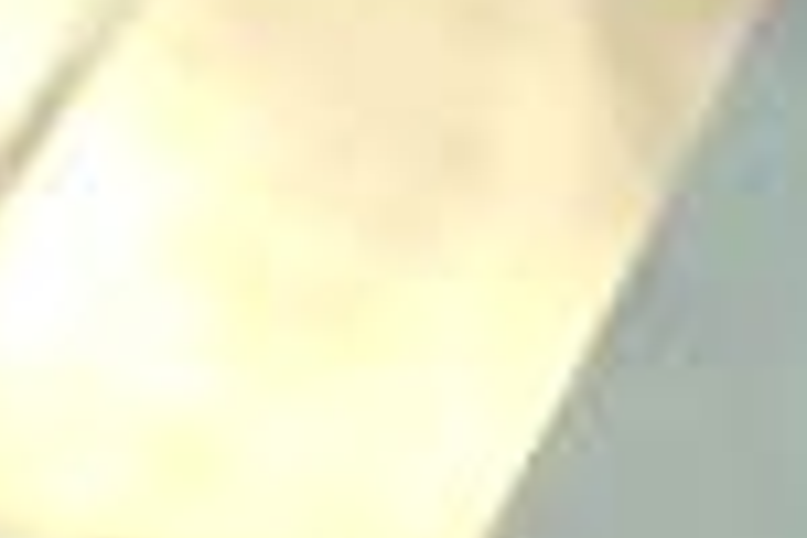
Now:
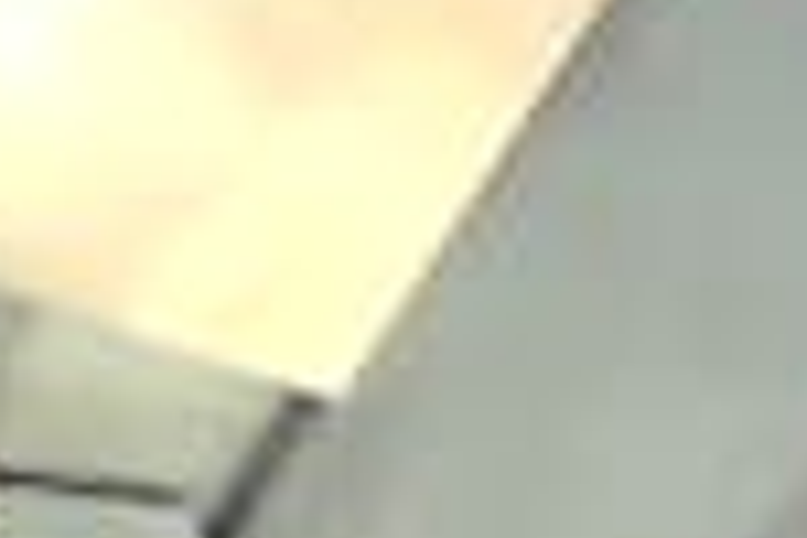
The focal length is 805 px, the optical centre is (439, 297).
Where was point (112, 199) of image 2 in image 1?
[185, 482]
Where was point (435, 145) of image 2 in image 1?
[494, 398]
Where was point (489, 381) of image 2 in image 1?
out of view
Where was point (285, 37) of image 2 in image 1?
[348, 312]
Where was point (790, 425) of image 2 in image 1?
out of view
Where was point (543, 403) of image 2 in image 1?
out of view
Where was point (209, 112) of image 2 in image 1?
[278, 391]
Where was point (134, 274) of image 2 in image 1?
out of view
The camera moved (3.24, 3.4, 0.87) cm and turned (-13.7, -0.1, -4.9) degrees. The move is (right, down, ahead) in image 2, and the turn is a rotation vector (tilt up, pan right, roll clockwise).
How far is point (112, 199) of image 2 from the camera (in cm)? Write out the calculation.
Match in image 1: (185, 482)
Lens distortion: too large to triangulate
Depth by eye ≈ 36.2 cm
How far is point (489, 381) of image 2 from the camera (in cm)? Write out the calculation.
Match in image 1: out of view, so can't triangulate
Depth by eye ≈ 102.7 cm
